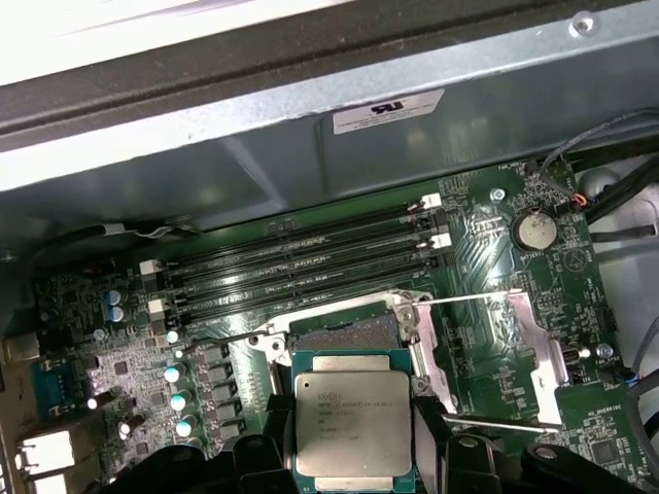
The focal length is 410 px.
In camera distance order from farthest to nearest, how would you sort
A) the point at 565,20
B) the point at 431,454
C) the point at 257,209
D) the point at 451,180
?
the point at 451,180 → the point at 257,209 → the point at 431,454 → the point at 565,20

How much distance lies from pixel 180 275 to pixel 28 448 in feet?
0.347

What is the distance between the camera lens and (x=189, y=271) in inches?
8.70

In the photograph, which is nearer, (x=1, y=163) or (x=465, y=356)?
(x=1, y=163)

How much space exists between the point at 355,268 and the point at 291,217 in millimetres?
44

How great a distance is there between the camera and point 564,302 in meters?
0.218

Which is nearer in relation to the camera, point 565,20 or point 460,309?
point 565,20

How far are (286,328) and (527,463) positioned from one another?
0.463ft

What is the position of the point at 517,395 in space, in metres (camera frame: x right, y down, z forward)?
(0.101, 0.077, 0.217)

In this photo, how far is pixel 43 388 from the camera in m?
0.212

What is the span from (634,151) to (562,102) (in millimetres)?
132

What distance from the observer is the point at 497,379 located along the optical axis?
0.217 metres

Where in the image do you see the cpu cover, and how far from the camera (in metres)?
(536,346), 0.167 metres

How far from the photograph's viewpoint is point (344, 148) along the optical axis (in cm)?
13.7

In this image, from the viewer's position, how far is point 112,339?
0.222m

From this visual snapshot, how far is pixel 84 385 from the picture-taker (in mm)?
222

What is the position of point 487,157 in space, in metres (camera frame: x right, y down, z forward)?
(0.082, -0.049, 0.210)

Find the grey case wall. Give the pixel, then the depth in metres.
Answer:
(310, 135), 0.116 metres

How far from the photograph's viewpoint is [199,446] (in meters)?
0.217
